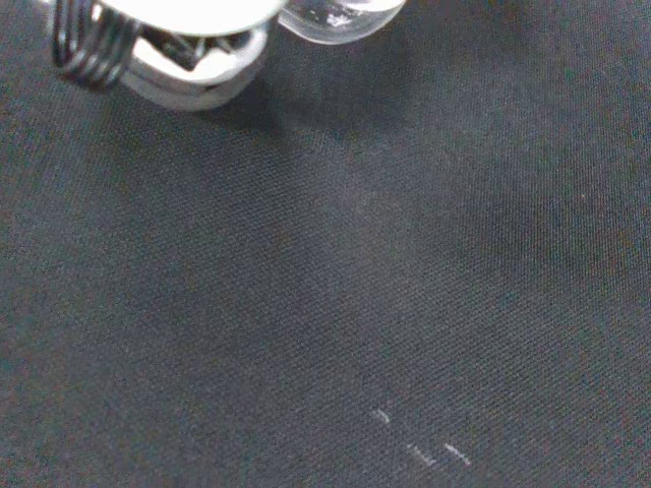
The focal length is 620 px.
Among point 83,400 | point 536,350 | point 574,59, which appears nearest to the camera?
point 83,400

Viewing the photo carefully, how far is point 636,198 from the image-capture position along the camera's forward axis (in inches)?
5.62

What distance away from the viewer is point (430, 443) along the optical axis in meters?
0.111

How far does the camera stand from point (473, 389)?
0.382ft

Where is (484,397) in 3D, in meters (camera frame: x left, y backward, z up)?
(-0.029, -0.117, -0.028)

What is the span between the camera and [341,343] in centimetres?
11.4

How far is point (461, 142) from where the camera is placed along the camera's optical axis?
0.448 feet

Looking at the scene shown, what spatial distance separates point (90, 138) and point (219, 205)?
0.027 metres

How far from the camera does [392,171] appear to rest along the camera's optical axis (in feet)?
0.426

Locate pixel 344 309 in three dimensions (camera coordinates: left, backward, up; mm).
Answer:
(-3, -116, -12)

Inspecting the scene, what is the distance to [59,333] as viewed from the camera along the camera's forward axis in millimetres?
103

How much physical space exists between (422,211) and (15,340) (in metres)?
0.078

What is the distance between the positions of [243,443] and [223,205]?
0.142 ft

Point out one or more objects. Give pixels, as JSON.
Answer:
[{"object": "weighing funnel", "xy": [336, 15]}]

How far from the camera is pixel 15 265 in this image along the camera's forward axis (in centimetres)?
10.5

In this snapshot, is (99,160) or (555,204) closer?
(99,160)

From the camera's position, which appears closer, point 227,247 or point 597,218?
point 227,247
